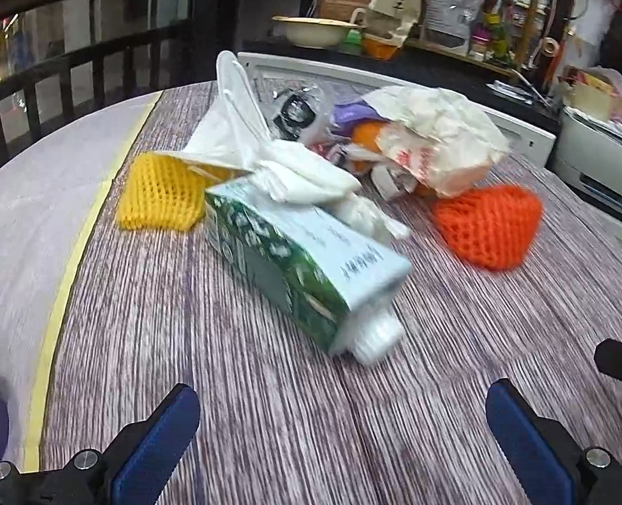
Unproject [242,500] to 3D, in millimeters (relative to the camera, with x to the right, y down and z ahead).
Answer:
(-30, 98, 116)

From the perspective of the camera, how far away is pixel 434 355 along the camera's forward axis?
17.9cm

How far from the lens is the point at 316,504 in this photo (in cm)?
11.7

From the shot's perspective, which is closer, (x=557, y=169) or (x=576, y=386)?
(x=576, y=386)

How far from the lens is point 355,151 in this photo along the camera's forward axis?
0.939 feet

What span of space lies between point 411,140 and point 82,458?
253 millimetres

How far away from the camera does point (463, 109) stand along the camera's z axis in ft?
0.89

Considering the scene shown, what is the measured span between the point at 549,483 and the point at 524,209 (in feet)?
0.72

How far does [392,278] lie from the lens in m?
0.15

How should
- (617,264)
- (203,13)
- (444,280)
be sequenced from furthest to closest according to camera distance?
(203,13) > (617,264) > (444,280)

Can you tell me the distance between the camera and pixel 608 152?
0.49 m

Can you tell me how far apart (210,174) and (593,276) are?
0.33 meters

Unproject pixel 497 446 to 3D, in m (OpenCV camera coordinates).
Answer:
(0.090, 0.093, 0.137)

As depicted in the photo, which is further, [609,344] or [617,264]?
[617,264]

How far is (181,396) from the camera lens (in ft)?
0.33

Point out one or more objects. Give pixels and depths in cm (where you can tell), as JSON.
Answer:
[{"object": "orange foam net", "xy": [488, 224]}, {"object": "green-and-white carton", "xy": [296, 258], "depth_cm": 16.2}, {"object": "crumpled paper bag", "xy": [434, 138], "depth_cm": 23.5}, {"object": "round striped table", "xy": [283, 474], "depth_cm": 12.7}, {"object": "yellow foam net", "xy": [162, 196]}]

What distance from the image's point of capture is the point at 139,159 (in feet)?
0.91

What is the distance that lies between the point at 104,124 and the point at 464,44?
2.666 ft
